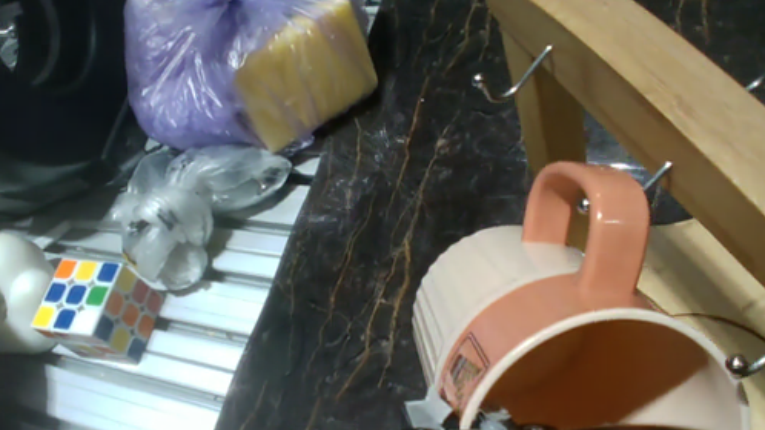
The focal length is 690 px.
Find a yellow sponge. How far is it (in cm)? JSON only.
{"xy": [309, 79], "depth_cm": 49.4}
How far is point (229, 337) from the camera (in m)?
0.485
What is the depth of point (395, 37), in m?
0.563
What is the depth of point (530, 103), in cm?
29.4
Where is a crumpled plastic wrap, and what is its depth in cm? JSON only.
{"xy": [178, 214], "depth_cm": 48.6}
